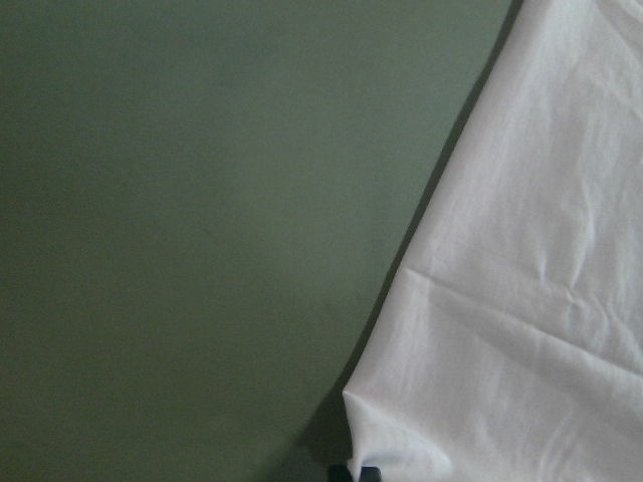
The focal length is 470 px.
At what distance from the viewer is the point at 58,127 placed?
0.19 meters

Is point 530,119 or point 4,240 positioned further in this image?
point 530,119

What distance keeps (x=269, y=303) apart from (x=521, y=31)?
6.50 inches

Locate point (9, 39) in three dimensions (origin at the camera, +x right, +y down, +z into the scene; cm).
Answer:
(-13.0, -8.5, 19.4)

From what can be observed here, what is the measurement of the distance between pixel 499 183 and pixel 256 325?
0.12 meters

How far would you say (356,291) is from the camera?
189 mm

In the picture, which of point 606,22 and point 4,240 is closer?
point 4,240

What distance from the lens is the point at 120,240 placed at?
185 millimetres

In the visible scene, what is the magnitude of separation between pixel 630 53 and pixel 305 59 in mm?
149

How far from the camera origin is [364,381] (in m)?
0.18

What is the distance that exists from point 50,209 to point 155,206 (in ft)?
0.13

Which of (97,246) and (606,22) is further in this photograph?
(606,22)

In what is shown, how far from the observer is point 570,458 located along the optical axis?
0.18 m

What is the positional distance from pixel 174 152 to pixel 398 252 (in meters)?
0.10

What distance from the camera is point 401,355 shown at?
184mm

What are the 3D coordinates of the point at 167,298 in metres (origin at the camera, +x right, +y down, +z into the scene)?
(-0.060, 0.021, 0.183)

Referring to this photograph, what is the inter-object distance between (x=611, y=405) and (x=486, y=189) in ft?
0.33

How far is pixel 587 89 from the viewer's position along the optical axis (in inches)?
8.21

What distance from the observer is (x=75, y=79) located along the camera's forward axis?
0.19 meters

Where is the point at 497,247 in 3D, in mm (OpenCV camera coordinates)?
(73, 2, 194)

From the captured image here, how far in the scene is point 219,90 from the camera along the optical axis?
0.20m
